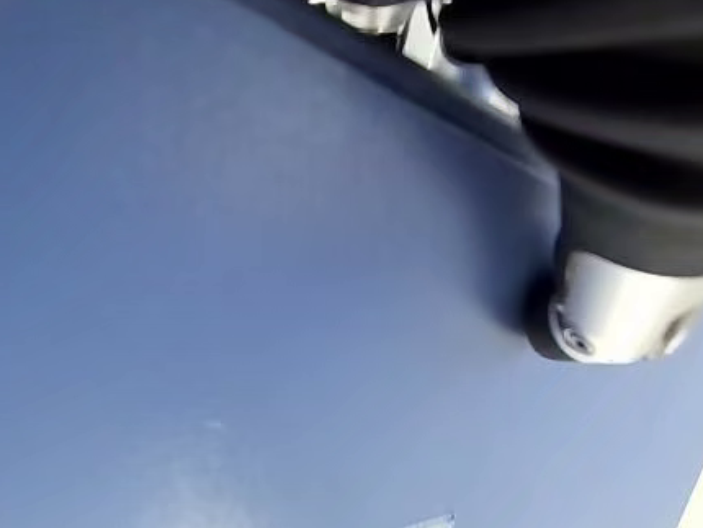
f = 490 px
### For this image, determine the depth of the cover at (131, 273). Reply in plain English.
Estimated at 6.5 cm.

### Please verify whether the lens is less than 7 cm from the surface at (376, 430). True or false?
False.

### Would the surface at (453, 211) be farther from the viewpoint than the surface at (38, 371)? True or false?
True.

